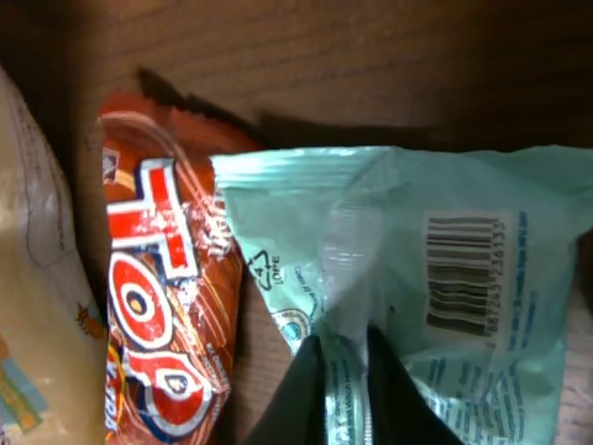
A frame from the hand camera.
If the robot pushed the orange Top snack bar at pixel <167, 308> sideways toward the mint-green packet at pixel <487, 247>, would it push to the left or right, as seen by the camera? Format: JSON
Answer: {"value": "right"}
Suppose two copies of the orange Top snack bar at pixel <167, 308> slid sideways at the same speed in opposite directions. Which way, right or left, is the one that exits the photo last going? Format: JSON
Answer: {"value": "right"}
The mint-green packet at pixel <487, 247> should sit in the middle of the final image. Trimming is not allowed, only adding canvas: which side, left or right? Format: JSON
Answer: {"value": "right"}
